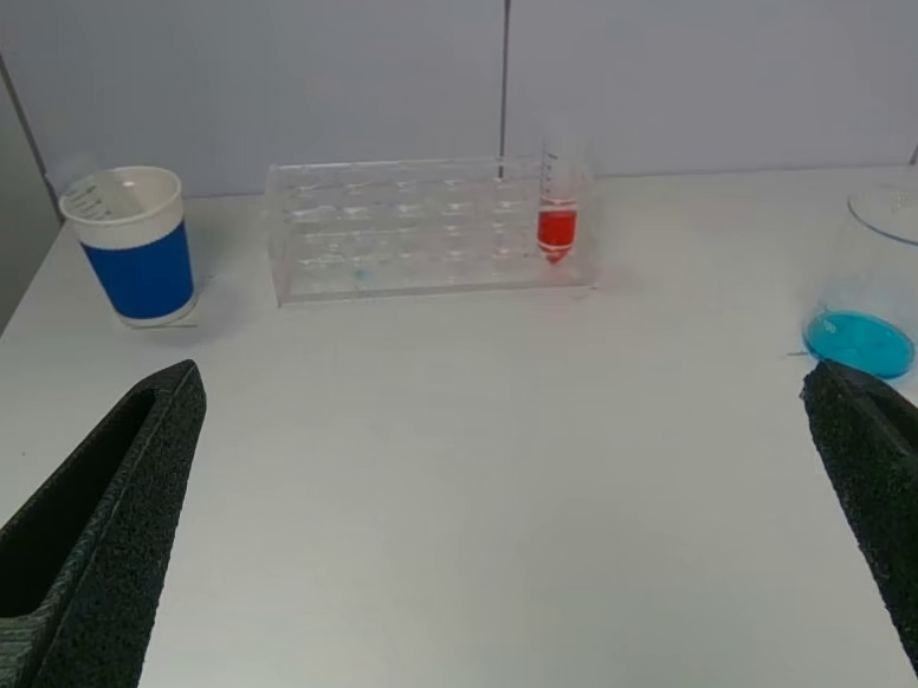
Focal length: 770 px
Please, the length of the paper cup?
Answer:
~11.1 cm
